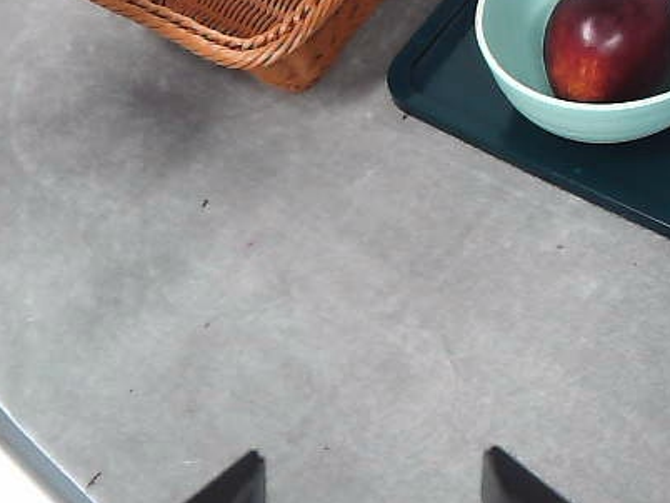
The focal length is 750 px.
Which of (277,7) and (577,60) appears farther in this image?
(277,7)

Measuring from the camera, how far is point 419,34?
43.8 centimetres

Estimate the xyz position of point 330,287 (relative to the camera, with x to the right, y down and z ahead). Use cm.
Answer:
(-0.2, 1.8, 37.8)

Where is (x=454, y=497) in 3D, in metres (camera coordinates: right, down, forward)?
(0.050, 0.103, 0.309)

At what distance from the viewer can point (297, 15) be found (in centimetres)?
38.8

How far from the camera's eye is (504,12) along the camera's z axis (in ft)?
1.211

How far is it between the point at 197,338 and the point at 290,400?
65mm

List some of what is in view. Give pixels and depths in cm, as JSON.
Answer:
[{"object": "plum", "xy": [612, 32], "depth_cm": 33.0}]

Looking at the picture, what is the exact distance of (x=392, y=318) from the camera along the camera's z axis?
1.176ft

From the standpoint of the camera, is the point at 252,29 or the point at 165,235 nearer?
the point at 165,235

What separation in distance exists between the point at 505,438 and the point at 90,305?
0.778ft

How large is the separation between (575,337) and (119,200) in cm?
27.3

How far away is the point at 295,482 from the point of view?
0.333 metres

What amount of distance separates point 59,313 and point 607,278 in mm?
290

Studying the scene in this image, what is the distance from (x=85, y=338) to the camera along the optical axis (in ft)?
1.341

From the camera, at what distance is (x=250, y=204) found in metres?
0.420

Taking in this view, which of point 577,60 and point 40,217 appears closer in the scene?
point 577,60

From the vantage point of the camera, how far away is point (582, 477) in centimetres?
29.7
